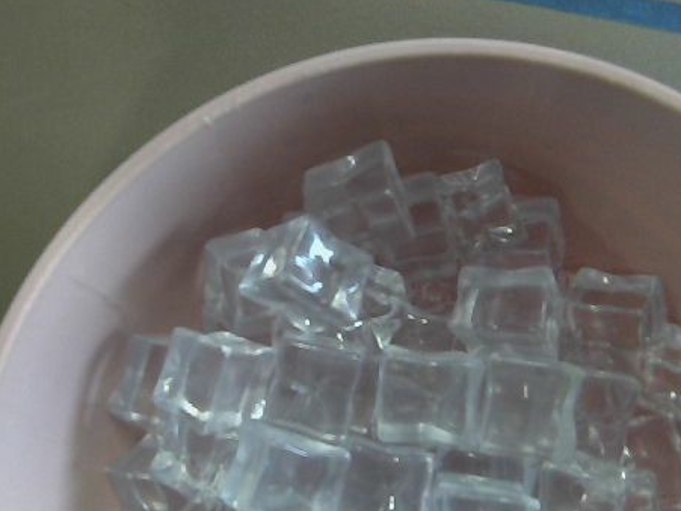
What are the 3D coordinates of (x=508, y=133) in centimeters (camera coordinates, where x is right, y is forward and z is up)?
(4.1, 17.8, 3.0)

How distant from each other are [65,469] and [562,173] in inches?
5.92

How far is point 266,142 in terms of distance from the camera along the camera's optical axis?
0.164 metres

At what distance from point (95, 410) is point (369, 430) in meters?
0.074

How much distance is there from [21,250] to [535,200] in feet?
0.543

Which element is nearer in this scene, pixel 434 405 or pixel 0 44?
pixel 434 405

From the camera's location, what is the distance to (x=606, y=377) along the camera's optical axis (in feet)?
0.631

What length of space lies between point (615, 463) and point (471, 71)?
11.1cm

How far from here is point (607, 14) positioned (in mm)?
247

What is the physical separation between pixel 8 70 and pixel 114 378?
4.62 inches

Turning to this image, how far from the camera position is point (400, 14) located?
241 millimetres

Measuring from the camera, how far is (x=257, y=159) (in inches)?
6.69

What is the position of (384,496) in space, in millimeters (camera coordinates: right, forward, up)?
(11, 175, -61)

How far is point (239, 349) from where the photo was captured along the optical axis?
17.7 cm

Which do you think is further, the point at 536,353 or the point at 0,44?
the point at 0,44

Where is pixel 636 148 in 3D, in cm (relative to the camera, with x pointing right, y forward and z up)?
(6.7, 16.5, 2.4)

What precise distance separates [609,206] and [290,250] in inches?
3.41

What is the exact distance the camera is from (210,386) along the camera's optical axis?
0.581ft

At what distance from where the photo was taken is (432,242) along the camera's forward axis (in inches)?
7.67

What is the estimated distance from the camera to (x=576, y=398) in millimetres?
186

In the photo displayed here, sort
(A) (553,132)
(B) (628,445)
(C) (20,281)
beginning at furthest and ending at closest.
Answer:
(C) (20,281)
(B) (628,445)
(A) (553,132)

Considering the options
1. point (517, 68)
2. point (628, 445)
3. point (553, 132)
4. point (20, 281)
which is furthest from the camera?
point (20, 281)
